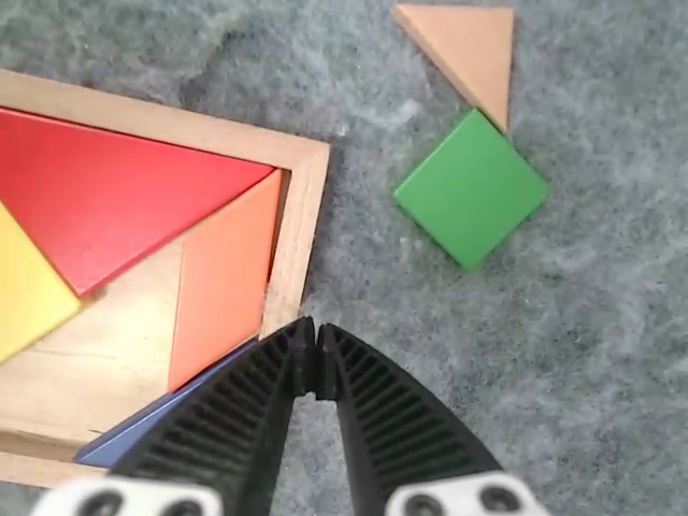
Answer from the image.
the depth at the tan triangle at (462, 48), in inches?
5.6in from the camera.
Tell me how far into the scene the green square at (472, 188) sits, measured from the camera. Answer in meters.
Somewhere near 0.149m.
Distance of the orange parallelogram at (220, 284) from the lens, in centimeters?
It's about 14.7cm away.
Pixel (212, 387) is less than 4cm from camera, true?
no
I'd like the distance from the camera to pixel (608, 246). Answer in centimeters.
That's 16.2cm.
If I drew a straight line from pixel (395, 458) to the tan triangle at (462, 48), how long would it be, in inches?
About 4.5in.
